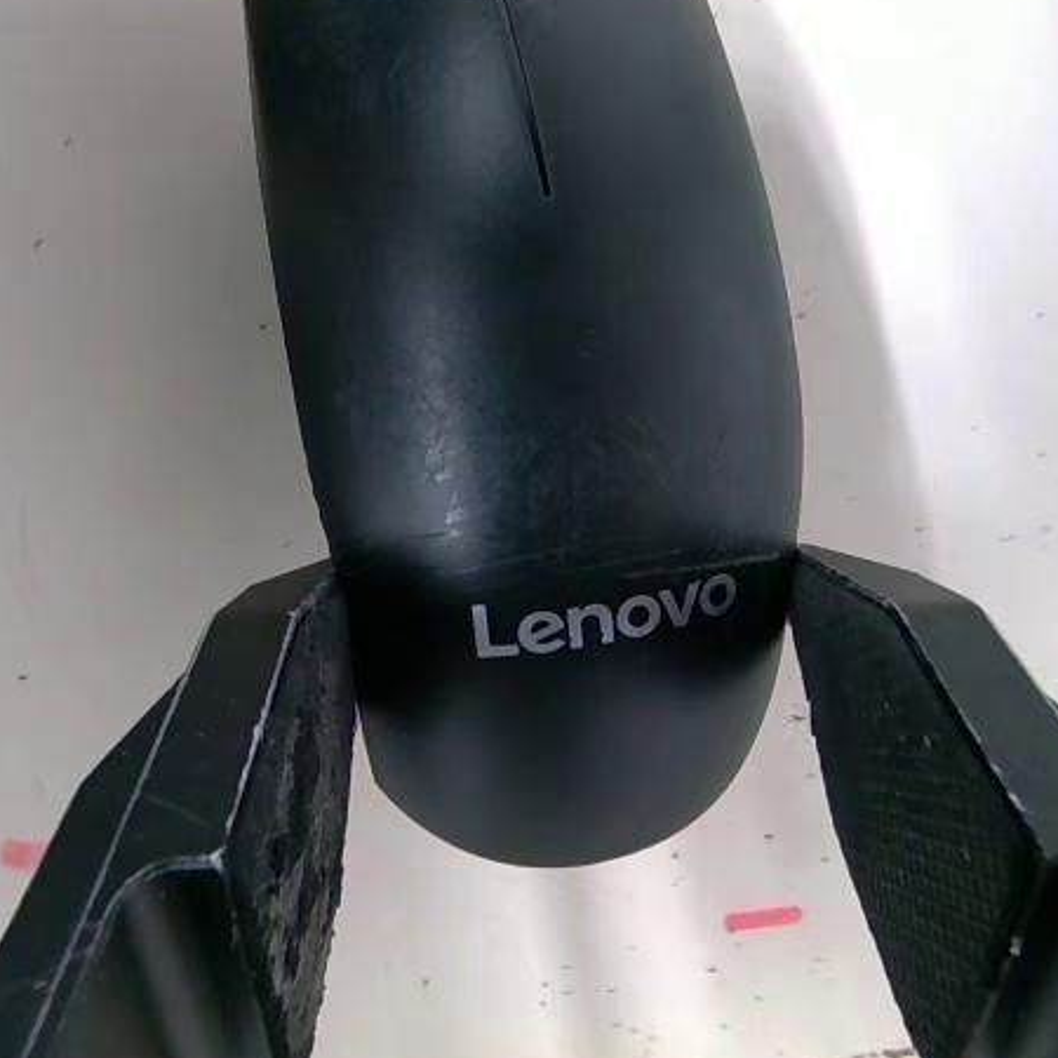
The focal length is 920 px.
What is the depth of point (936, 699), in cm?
6.6
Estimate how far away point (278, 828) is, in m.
0.07
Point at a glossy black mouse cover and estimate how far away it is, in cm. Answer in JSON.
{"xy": [532, 288], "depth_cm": 8.6}
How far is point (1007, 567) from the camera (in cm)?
14.1
